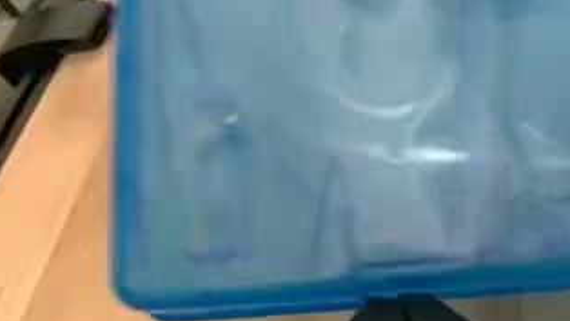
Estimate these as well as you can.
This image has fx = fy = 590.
* **estimated depth of point column 298, row 260:** 11.2 centimeters
* **which nearer point column 11, row 202 or point column 231, row 263:** point column 231, row 263
* **point column 209, row 189 / point column 11, row 202 distance:** 12.1 centimeters
* **point column 298, row 62 distance to camera:** 13.0 centimeters
* **distance from camera to point column 209, row 189:** 12.4 centimeters
* **Euclidean point column 33, row 91–point column 298, row 260:** 19.0 centimeters
* **point column 82, row 35 → point column 298, row 62 length:** 16.0 centimeters
* **estimated depth of point column 82, row 35:** 26.1 centimeters
